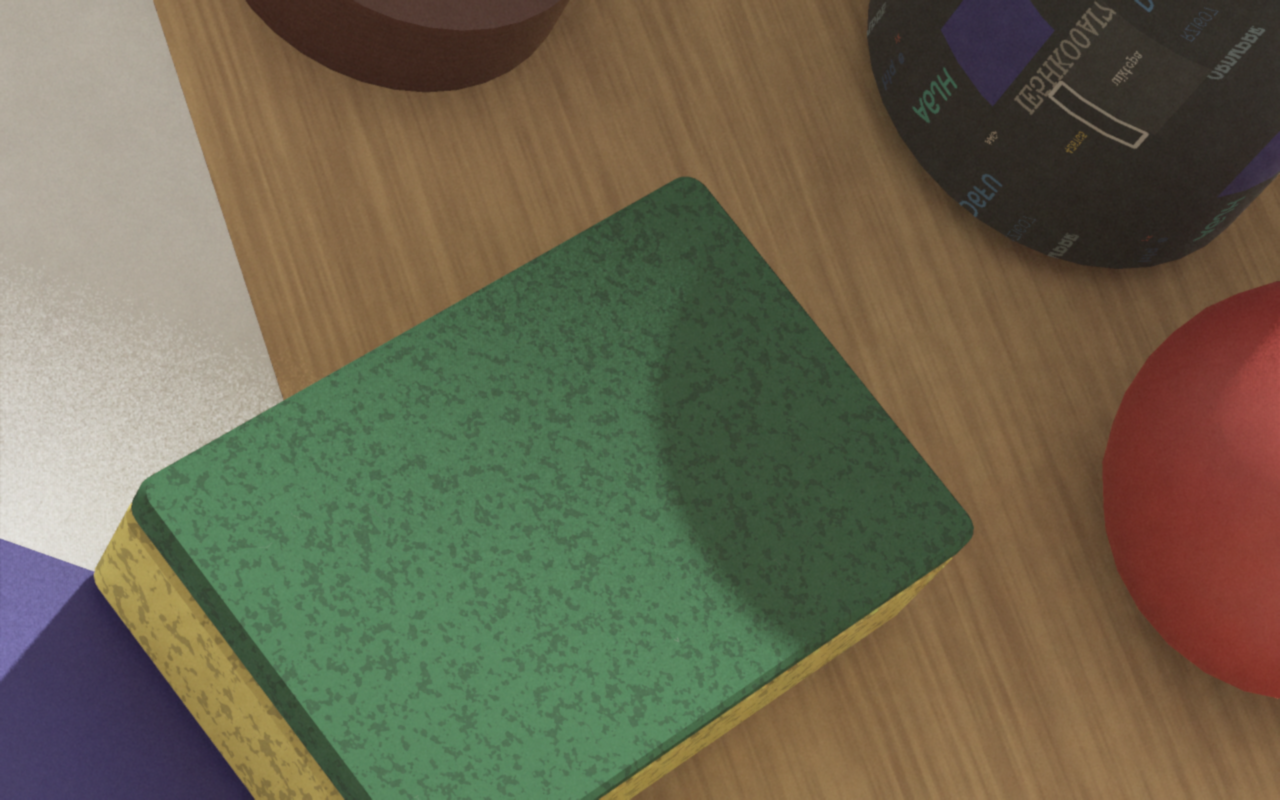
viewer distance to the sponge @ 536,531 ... 54.4 cm
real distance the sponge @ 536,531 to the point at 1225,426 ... 11.1 cm
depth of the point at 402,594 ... 53.1 cm
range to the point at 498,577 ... 53.8 cm
